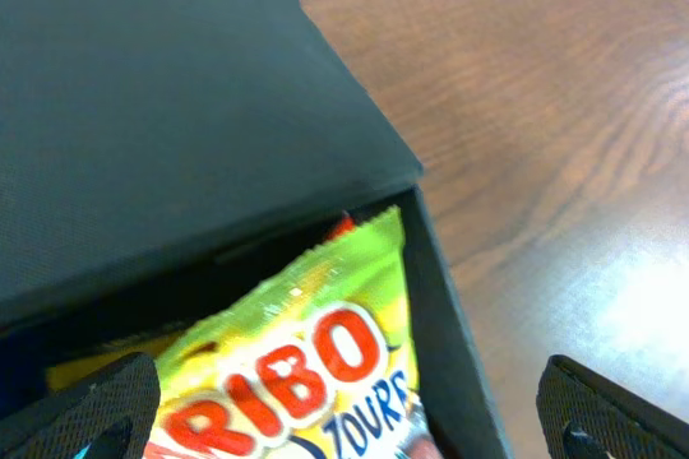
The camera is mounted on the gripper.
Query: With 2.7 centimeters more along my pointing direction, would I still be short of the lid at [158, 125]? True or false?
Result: True
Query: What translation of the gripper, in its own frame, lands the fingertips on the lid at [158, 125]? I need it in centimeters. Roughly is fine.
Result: Left: 6 centimeters; up: 4 centimeters; forward: 6 centimeters
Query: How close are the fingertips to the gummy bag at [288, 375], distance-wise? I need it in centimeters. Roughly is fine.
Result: 3 centimeters
